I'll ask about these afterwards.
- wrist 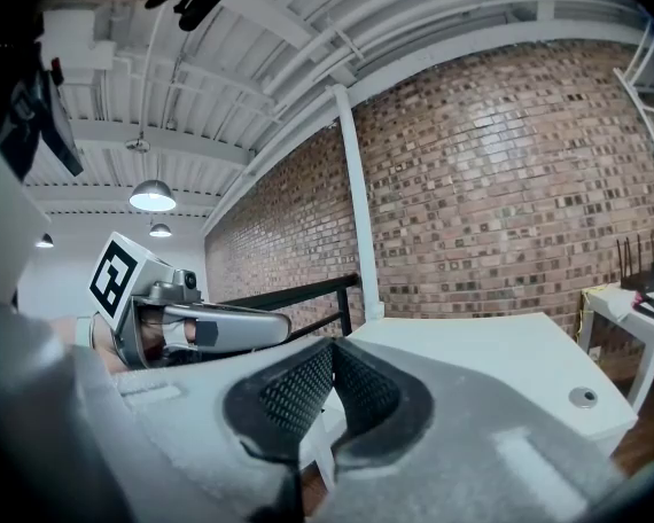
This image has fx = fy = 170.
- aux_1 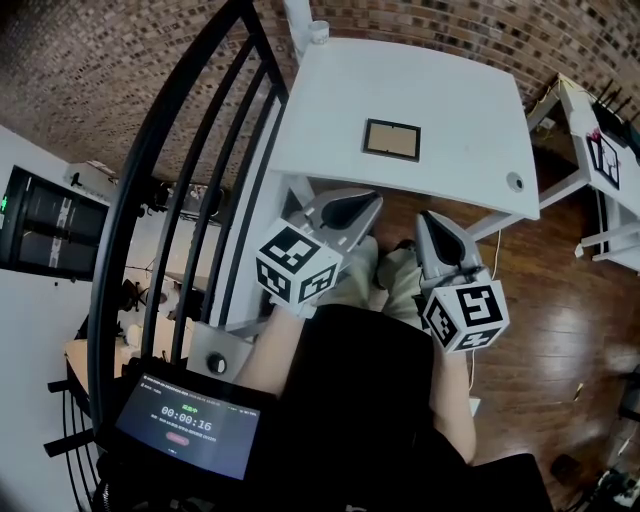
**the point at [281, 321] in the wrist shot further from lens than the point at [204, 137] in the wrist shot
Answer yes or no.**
No.

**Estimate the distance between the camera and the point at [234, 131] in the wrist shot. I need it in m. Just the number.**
1.82

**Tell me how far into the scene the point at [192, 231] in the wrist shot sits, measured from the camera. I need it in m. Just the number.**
4.23

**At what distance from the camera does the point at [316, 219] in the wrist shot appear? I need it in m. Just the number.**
1.49

